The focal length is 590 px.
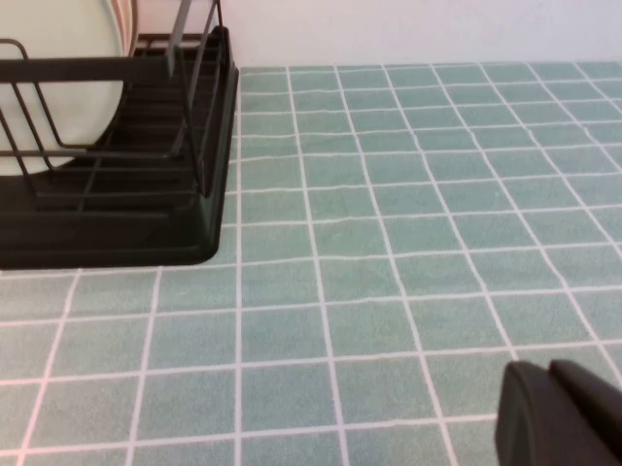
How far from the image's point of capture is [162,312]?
1.160ft

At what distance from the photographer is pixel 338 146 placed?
49.9 centimetres

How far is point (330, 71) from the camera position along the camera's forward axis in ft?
1.995

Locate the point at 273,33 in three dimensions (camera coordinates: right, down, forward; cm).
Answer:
(-3.0, -20.8, 59.2)

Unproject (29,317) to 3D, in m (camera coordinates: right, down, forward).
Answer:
(-0.161, 0.046, 0.349)

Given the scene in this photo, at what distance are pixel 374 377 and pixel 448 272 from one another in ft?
0.330

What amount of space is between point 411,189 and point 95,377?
263mm

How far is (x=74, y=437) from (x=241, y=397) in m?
0.083

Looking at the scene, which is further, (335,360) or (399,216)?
(399,216)

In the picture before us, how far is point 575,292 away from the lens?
1.219 feet

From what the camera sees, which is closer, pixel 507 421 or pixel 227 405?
pixel 507 421

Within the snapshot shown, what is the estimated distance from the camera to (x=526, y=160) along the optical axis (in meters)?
0.486

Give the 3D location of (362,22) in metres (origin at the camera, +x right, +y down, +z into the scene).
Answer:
(0.059, -0.218, 0.591)

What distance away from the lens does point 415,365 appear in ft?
1.072

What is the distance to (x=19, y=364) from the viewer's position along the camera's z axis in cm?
32.4

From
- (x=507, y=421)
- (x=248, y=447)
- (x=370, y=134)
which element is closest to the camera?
(x=507, y=421)

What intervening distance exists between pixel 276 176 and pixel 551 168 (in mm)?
222

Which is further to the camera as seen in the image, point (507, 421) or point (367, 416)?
point (367, 416)

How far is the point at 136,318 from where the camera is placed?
0.349 meters

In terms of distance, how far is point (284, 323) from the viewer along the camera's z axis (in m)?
0.348

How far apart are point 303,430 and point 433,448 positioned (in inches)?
2.53

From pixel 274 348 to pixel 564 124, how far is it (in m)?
0.357

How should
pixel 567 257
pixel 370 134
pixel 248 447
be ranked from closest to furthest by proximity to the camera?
1. pixel 248 447
2. pixel 567 257
3. pixel 370 134
